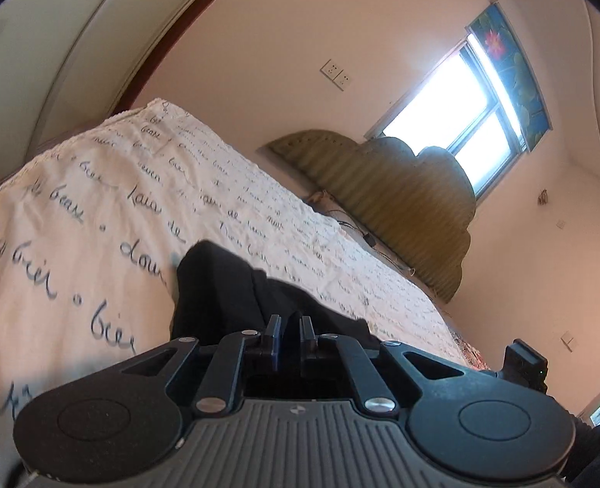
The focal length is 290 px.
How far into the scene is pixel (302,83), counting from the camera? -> Somewhere near 134.2 cm.
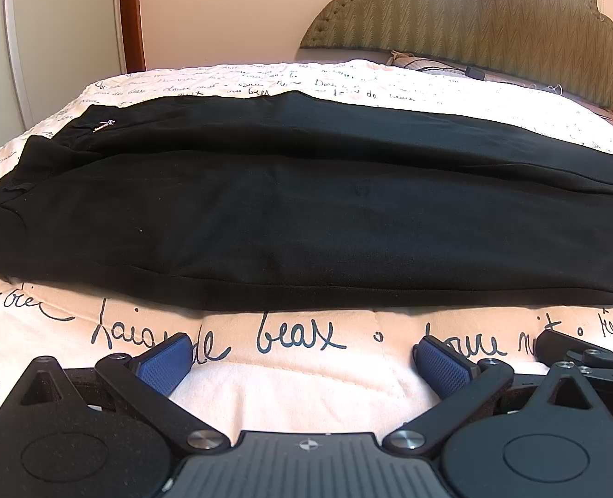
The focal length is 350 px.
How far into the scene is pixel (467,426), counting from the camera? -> Somewhere near 6.3 cm.
